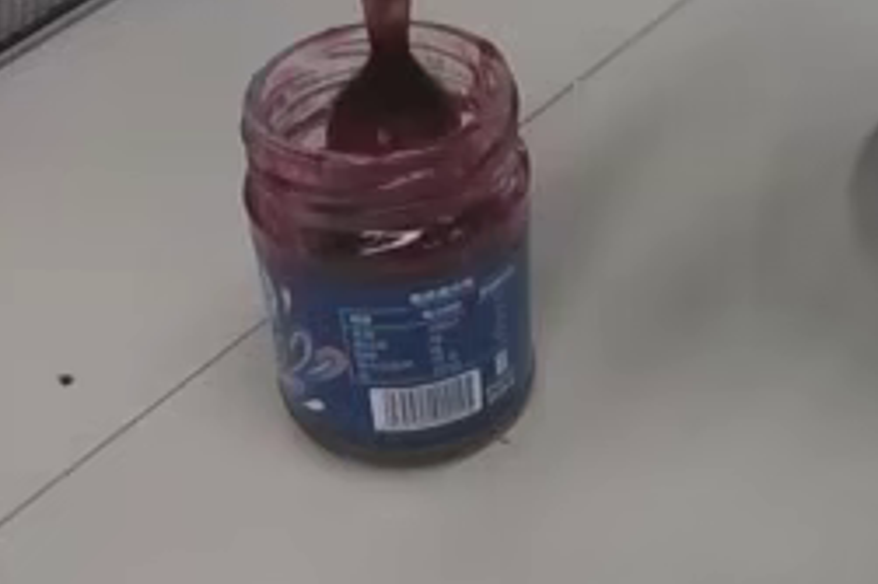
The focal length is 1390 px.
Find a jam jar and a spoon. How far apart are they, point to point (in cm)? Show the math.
Jam jar: pixel (393, 260), depth ~ 26.2 cm
Spoon: pixel (393, 106), depth ~ 25.7 cm
Offset across the image ~ 2.8 cm
Depth offset = 26.2 - 25.7 = 0.5 cm
Straight-line distance = sqrt(offset across the image**2 + depth offset**2) = sqrt(2.8**2 + 0.5**2) = 2.8 cm
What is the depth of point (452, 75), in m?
0.264
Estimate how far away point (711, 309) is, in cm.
32.9
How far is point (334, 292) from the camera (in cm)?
26.8
